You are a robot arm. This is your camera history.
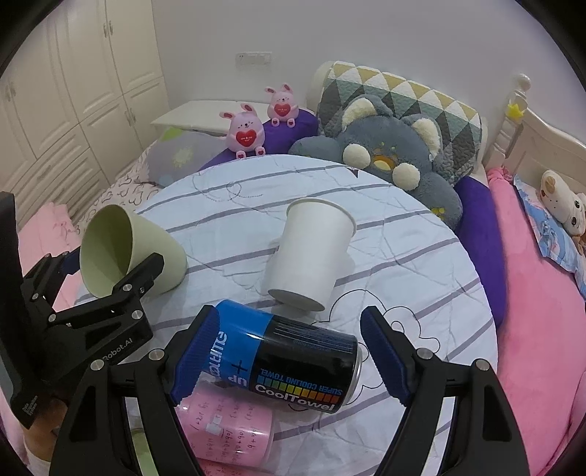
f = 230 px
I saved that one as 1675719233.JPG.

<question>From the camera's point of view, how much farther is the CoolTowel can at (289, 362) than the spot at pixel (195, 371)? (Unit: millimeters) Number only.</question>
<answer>51</answer>
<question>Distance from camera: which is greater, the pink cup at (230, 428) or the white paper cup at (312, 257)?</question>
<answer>white paper cup</answer>
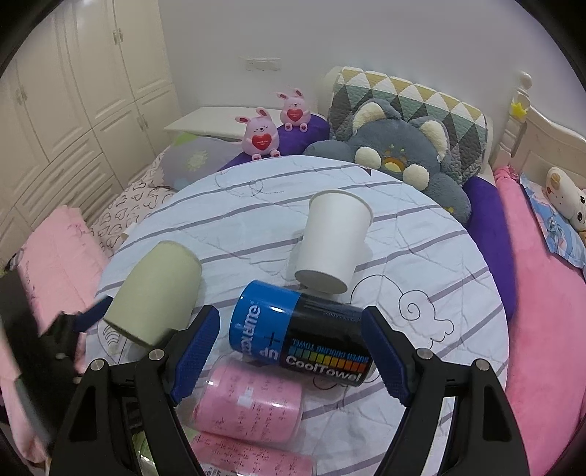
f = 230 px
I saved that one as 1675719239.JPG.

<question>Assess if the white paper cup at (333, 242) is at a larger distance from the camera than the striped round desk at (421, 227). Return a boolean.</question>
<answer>False</answer>
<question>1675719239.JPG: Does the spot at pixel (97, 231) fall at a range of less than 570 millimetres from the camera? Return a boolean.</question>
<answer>False</answer>
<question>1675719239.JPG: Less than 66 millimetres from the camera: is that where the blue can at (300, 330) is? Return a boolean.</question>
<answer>False</answer>
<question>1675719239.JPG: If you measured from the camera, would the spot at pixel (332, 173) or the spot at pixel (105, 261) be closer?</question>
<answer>spot at pixel (332, 173)</answer>
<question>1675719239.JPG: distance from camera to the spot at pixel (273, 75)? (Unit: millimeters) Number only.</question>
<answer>979</answer>
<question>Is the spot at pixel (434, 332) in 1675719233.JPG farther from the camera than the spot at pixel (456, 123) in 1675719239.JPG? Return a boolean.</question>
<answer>False</answer>
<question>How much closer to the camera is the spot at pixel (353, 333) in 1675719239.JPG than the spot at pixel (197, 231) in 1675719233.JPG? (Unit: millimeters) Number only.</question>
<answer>123</answer>
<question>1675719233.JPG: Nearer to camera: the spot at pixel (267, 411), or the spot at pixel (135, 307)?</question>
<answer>spot at pixel (135, 307)</answer>
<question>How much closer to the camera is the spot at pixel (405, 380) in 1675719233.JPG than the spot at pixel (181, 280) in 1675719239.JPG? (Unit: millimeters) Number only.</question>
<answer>126</answer>
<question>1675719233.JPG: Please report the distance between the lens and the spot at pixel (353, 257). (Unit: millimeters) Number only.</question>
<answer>243</answer>
